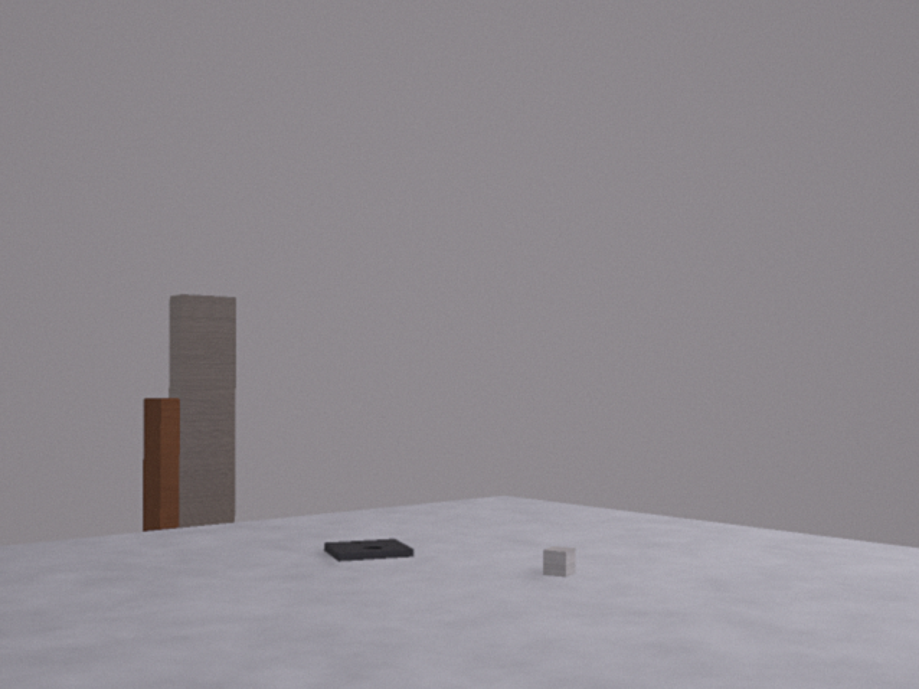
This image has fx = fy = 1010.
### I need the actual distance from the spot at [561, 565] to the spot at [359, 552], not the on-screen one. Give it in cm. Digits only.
23

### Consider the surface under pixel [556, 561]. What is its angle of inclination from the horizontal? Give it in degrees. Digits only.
90

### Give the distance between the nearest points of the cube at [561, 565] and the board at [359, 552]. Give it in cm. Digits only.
17

